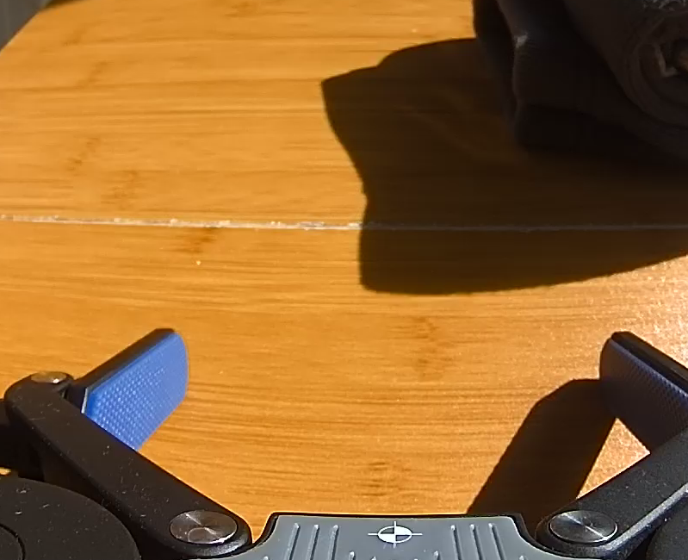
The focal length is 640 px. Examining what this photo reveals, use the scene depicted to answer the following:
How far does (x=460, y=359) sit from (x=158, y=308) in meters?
0.087

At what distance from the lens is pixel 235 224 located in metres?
0.205

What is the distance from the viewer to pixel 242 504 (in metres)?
0.144

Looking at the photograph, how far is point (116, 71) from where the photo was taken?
278 mm

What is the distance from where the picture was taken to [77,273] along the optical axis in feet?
0.633

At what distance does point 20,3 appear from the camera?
0.399 metres

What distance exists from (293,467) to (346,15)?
23.7 cm

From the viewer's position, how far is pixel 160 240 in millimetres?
202

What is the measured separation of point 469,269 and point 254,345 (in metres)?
0.066

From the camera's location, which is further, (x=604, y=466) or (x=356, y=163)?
(x=356, y=163)

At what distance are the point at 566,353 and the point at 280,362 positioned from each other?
7.6 centimetres

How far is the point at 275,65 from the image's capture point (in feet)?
0.897

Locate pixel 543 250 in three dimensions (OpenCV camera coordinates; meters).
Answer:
(0.061, -0.008, 0.190)

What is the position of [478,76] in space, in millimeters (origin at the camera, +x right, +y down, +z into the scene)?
(57, -86, 258)

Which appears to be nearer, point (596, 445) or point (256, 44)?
point (596, 445)

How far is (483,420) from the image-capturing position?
15.4cm

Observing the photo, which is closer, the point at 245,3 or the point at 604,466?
the point at 604,466

